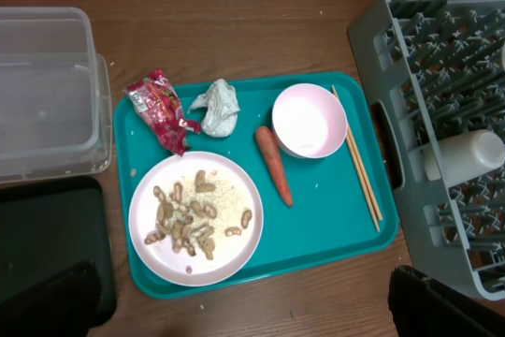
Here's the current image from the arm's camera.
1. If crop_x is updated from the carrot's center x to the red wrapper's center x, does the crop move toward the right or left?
left
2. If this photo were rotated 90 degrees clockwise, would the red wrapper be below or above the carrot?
above
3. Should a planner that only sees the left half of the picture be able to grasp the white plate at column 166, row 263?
yes
